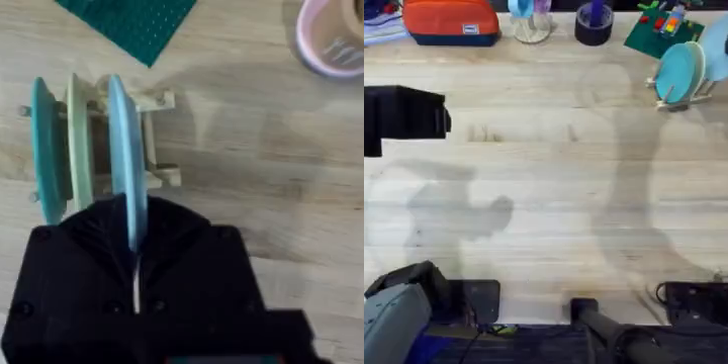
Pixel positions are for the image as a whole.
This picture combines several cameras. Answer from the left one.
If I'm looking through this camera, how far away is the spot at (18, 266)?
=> Approx. 342 mm
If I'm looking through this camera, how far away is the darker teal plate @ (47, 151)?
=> Approx. 218 mm
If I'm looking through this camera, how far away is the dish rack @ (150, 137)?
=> Approx. 330 mm
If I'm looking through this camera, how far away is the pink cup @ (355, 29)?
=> Approx. 262 mm
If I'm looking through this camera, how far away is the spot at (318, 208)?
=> Approx. 350 mm
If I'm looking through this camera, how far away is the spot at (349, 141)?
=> Approx. 344 mm
